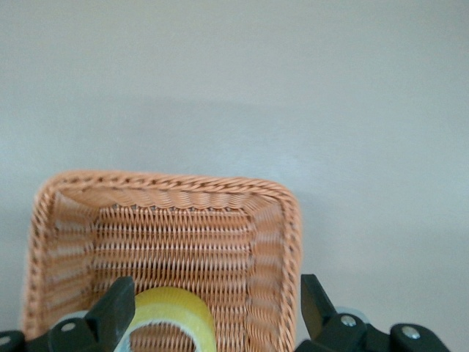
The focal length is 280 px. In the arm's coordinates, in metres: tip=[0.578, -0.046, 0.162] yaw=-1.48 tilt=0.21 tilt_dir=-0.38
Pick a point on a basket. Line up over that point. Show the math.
Basket: at (218, 238)
Going straight down, the gripper lands at: (212, 240)
Error right in the image ≈ 0.007 m
Error up in the image ≈ 0.001 m
Image right, in the arm's axes = (cos(yaw), sin(yaw)) = (cos(-1.48), sin(-1.48)) = (0.091, -0.996)
Image up, in the arm's axes = (-sin(yaw), cos(yaw)) = (0.996, 0.091)
Move = error right * image right + error up * image up = 0.007 * (0.091, -0.996) + 0.001 * (0.996, 0.091) = (0.002, -0.007) m
New position = tip + move = (0.578, -0.046) + (0.002, -0.007) = (0.580, -0.053) m
Length of the move = sqrt(0.002^2 + (-0.007)^2) = 0.007 m
Lined up before the move (within 0.02 m)? 0.007 < 0.02, so yes
